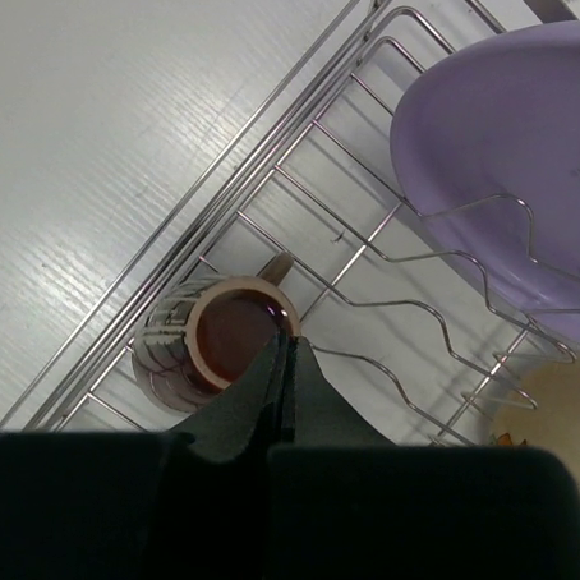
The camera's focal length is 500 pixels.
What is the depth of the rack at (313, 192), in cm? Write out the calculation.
True span ≈ 23.0 cm
Edges: (198, 178), (484, 417)
Span in pixels = √((484 - 198)² + (417 - 178)²) = 373 px
Distance from the camera = focal length × true span / span in pixels = 500 × 23.0 / 373 = 30.8 cm
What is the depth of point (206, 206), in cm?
27.5
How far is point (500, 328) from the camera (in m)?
0.316
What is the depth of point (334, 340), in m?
0.299
